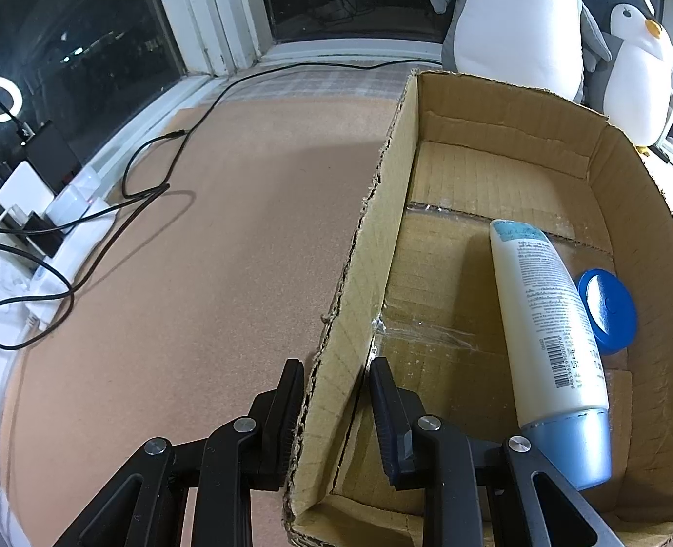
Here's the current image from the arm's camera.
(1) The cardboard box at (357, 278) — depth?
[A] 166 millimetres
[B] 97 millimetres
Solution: [B] 97 millimetres
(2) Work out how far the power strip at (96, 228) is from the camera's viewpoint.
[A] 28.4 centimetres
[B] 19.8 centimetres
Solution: [B] 19.8 centimetres
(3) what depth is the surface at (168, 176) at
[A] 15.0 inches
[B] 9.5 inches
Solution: [B] 9.5 inches
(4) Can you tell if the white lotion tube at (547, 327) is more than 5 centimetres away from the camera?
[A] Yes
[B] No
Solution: [A] Yes
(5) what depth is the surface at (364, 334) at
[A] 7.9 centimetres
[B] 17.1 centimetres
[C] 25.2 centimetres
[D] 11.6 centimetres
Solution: [D] 11.6 centimetres
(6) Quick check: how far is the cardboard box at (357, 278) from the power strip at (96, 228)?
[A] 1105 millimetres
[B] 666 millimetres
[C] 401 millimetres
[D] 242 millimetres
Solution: [D] 242 millimetres
